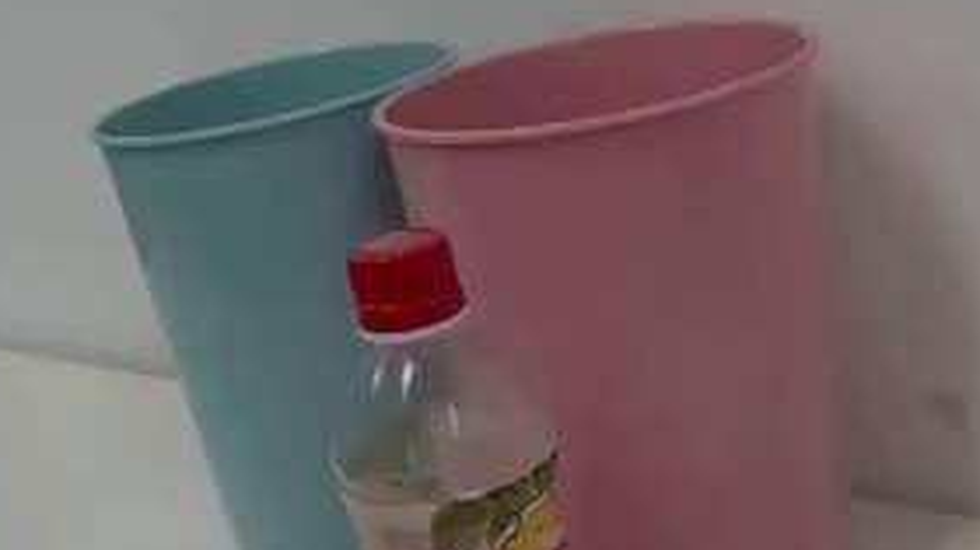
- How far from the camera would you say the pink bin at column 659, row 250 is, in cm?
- approximately 45.5 centimeters
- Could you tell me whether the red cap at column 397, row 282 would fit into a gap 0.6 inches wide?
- no
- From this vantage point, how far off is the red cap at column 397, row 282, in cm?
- approximately 38.6 centimeters
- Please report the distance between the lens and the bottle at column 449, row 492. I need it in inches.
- approximately 15.5 inches
